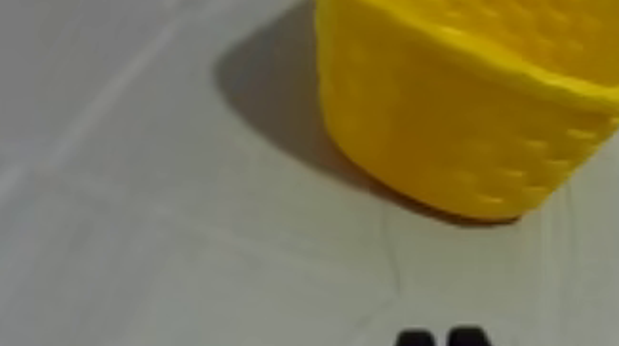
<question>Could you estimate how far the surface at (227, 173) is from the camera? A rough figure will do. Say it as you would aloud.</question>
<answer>four hundred eighteen millimetres</answer>
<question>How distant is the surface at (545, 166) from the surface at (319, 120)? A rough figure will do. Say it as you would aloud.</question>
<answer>one hundred fifty-four millimetres</answer>
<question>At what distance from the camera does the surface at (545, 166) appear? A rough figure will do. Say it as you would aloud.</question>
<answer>three hundred seventy-seven millimetres</answer>
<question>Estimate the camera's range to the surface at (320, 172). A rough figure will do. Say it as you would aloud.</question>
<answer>four hundred thirty-four millimetres</answer>
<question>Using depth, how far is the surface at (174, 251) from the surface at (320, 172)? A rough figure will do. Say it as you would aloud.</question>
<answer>one hundred eight millimetres</answer>
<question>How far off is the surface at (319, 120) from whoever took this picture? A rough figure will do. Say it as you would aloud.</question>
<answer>four hundred seventy-one millimetres</answer>
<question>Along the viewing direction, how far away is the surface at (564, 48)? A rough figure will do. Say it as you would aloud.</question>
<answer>five hundred fourteen millimetres</answer>
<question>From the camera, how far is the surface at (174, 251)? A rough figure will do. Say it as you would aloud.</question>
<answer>three hundred sixty-six millimetres</answer>
